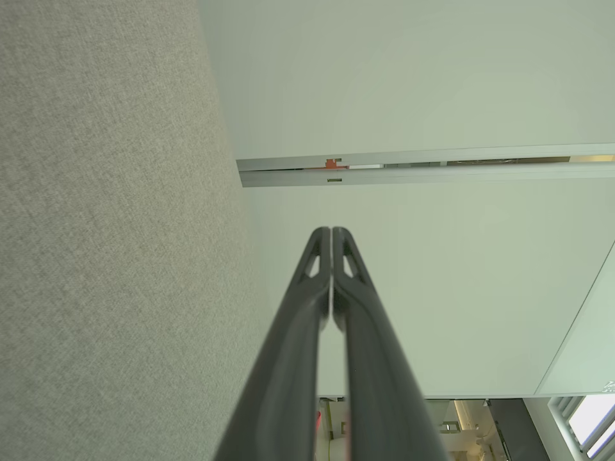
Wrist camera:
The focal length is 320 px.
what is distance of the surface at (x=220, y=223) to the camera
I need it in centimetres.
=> 34.7 centimetres
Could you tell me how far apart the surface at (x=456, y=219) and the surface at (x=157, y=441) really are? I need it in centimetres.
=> 76.3 centimetres
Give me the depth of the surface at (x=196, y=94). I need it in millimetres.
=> 303 millimetres
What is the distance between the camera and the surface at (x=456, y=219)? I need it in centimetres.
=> 78.3 centimetres
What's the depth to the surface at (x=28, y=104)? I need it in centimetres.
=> 14.3 centimetres
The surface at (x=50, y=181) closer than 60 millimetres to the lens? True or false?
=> False
